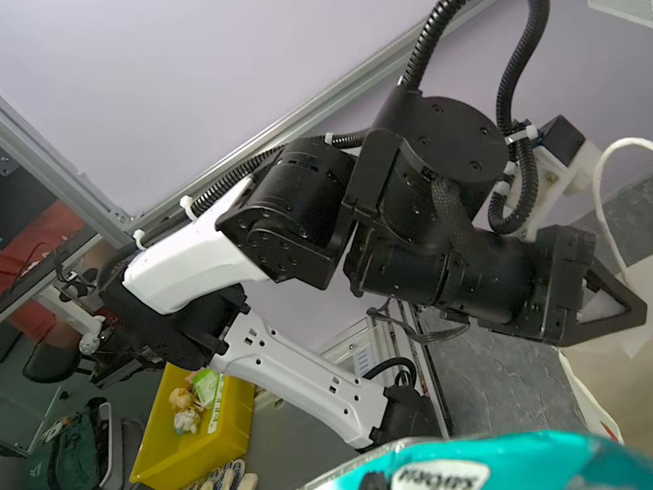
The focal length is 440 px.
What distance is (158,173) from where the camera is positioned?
69.7 centimetres

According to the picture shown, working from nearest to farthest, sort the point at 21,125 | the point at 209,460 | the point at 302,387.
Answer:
the point at 302,387 < the point at 21,125 < the point at 209,460

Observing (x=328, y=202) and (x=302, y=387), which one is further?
(x=302, y=387)

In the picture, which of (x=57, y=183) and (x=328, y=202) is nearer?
(x=328, y=202)

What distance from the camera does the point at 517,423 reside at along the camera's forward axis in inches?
21.60

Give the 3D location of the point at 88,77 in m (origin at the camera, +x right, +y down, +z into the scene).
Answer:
(-0.304, -0.205, 0.624)

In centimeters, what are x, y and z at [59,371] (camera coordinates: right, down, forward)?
(-87.4, 39.4, 160.7)

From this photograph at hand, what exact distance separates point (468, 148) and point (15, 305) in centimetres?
88.0

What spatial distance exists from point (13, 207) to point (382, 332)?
2.103ft

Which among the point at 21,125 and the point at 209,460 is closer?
the point at 21,125

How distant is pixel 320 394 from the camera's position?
0.486 m

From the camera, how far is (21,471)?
1.351 metres

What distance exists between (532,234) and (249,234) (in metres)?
0.181

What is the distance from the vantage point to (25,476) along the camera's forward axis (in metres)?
1.319

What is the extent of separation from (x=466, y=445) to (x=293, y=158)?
0.758 feet

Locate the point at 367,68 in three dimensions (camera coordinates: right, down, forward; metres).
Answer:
(0.060, -0.227, 0.603)

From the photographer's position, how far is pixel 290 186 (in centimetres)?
27.2

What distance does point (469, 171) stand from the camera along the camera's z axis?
0.213 metres

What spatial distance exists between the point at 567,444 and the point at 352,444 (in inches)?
18.46

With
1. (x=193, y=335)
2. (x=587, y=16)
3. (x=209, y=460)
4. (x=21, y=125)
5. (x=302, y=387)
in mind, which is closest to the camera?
(x=193, y=335)

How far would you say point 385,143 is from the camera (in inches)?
8.62

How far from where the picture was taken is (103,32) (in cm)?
59.7

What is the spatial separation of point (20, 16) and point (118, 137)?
6.31 inches
